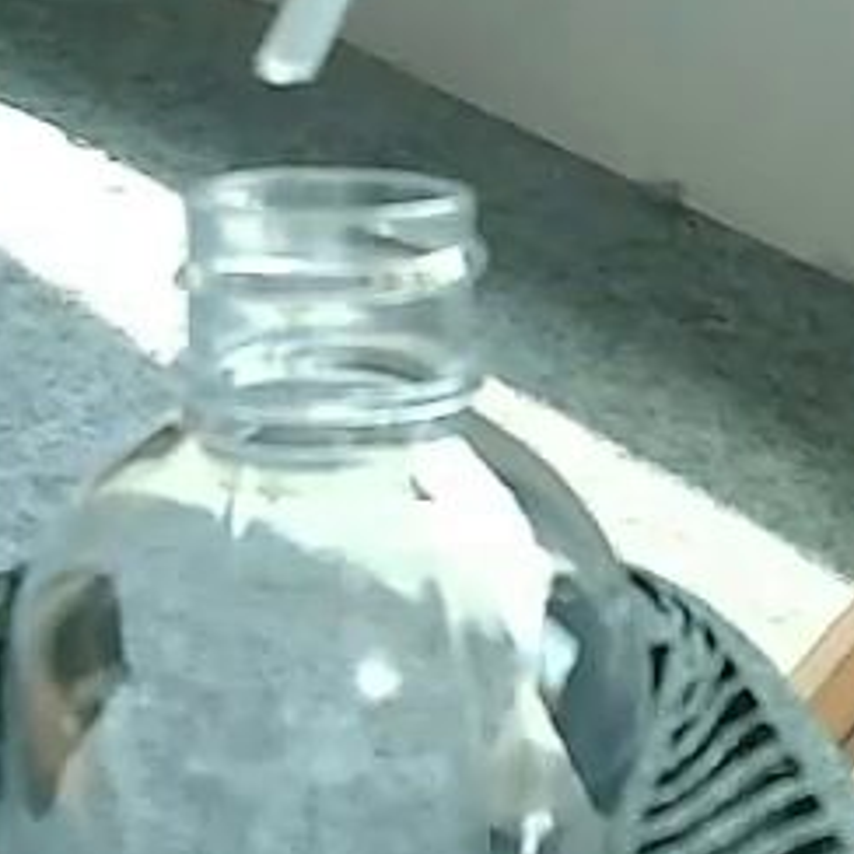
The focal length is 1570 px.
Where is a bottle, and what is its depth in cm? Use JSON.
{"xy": [327, 673], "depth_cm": 10.1}
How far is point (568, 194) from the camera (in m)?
0.517
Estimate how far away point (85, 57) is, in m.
0.541
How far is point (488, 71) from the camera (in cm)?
56.1
